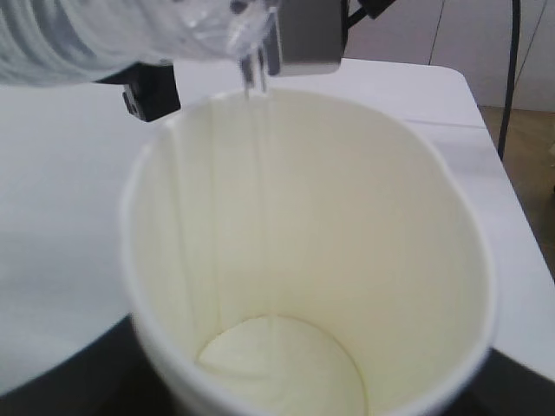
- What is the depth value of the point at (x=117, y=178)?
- Around 0.317 m.
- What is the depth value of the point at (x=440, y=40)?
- Around 1.757 m.
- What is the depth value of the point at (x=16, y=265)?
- Around 0.247 m.
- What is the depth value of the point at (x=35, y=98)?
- Around 0.420 m.
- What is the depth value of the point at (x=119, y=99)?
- Around 0.422 m.
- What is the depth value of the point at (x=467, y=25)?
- Around 1.702 m.
